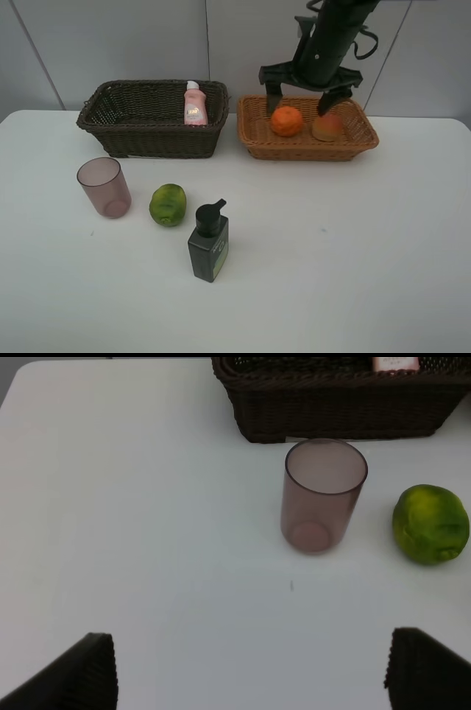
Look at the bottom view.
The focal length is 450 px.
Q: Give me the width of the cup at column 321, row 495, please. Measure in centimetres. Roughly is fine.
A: 6 centimetres.
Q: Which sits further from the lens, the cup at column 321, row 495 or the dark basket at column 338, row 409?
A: The dark basket.
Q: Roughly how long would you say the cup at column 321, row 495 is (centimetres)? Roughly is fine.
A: 11 centimetres.
